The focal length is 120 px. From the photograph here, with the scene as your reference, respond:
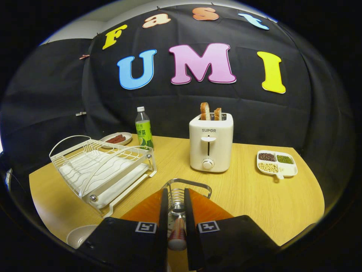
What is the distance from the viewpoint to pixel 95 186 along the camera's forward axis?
26.1cm

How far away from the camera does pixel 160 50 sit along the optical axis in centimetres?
56.7

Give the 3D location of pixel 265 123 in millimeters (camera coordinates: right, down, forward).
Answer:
(461, -87, 560)

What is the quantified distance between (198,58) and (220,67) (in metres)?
0.129

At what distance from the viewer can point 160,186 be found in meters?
0.299

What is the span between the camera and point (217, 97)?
595 mm

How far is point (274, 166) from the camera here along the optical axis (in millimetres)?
308

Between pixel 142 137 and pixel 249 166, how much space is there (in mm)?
417

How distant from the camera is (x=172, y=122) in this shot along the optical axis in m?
0.710

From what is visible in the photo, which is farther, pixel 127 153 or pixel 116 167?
pixel 127 153

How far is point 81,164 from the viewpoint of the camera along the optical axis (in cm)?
37.8

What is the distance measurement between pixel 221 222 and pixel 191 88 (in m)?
0.660

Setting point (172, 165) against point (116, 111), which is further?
point (116, 111)

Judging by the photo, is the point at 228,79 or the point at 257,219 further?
the point at 228,79

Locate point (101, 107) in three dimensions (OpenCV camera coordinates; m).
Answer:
(-0.657, -0.287, 0.844)

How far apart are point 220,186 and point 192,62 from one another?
0.667m

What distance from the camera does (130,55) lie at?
0.621m

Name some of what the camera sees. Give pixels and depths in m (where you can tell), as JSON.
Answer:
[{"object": "white plate", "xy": [80, 235]}, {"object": "white wire dish rack", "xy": [102, 166]}, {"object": "white toaster", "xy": [211, 144], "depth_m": 0.311}, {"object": "green-labelled bottle", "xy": [144, 130], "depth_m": 0.468}, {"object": "wire basket", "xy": [193, 184]}, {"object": "spoon", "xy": [176, 230]}]
